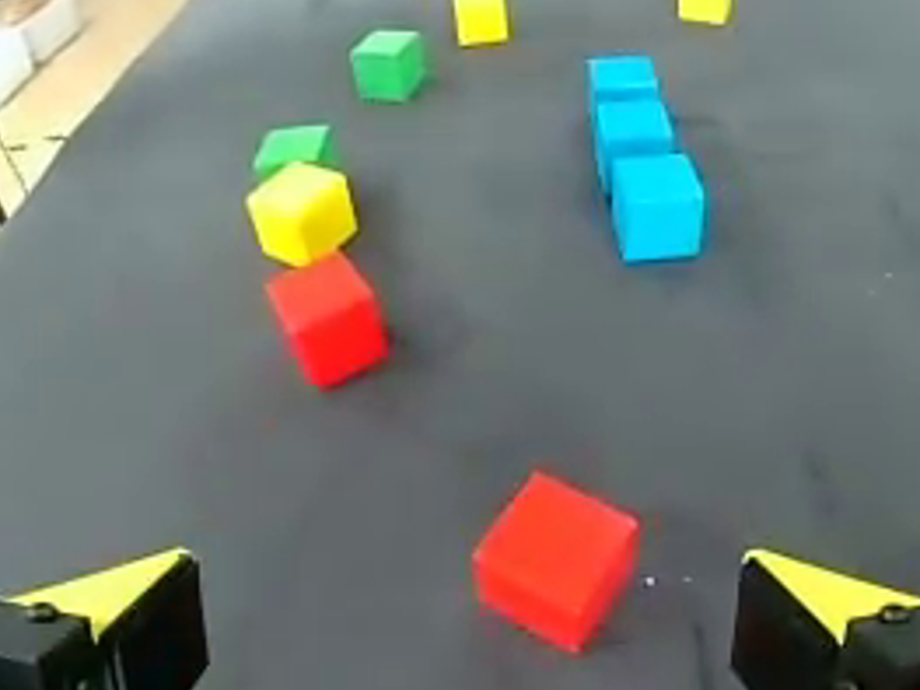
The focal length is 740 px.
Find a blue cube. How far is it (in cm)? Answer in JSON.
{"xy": [655, 187], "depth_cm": 27.1}
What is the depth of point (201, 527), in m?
0.214
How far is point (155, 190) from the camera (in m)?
0.359
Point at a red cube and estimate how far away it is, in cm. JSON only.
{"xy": [327, 309], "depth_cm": 23.7}
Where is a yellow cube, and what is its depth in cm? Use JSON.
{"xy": [306, 208], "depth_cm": 28.2}
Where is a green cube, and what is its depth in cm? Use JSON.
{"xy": [390, 57], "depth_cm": 38.1}
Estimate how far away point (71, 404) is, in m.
0.255
